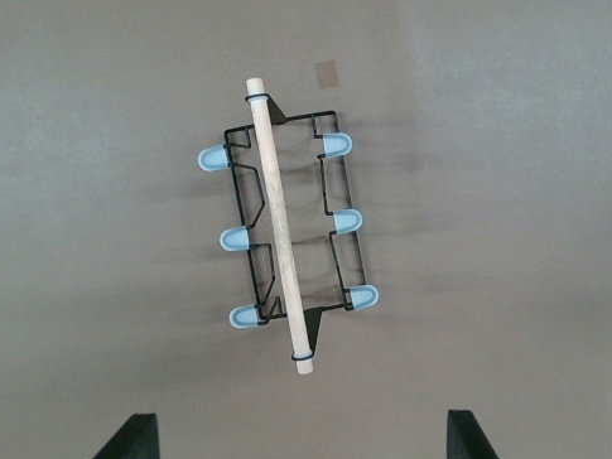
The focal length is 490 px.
1. how far forward must the claw go to be level with the wooden stick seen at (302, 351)
Use centimetres. Number only.
24.6
2. Say whether the arm needs to shift left or right to align with the wooden stick.
left
